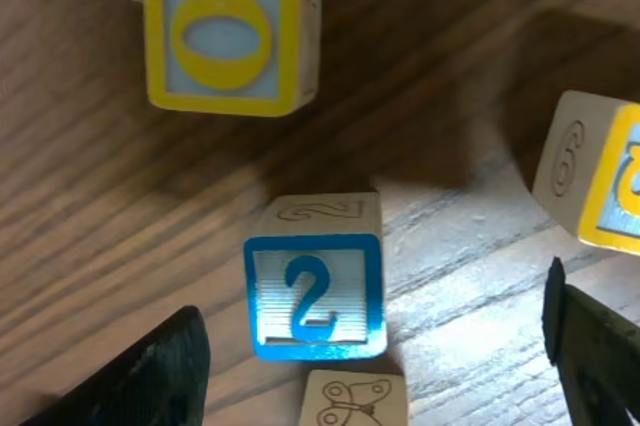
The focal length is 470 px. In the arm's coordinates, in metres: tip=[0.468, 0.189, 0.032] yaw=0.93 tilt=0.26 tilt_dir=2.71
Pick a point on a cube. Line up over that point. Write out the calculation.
Cube: pixel (314, 247)
Spot straight below the gripper: (366, 319)
Error right in the picture ≈ -0.011 m
Error up in the picture ≈ 0.017 m
Picture right, in the arm's axes = (cos(yaw), sin(yaw)) = (cos(0.93), sin(0.93)) = (0.598, 0.802)
Picture up, in the arm's axes = (-sin(yaw), cos(yaw)) = (-0.802, 0.598)
Move = error right × picture right + error up × picture up = -0.011 × (0.598, 0.802) + 0.017 × (-0.802, 0.598) = (-0.020, 0.001) m
Goal = tip + move = (0.468, 0.189) + (-0.020, 0.001) = (0.448, 0.190) m
Distance to move = √((-0.020)² + 0.001²) = 0.02002 m
Lined up to begin with (within 0.02 m)? 0.02002 ≥ 0.02, so no
